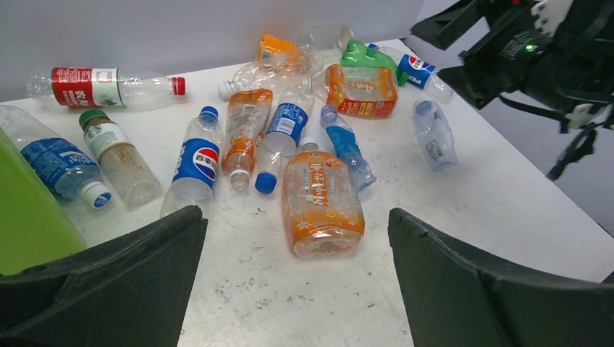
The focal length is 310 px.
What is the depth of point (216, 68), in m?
0.655
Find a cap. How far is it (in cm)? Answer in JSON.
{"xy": [95, 193], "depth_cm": 40.3}
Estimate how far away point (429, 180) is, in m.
0.584
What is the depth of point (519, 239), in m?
0.544
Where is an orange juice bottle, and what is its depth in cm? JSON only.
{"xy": [323, 210], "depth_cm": 42.2}
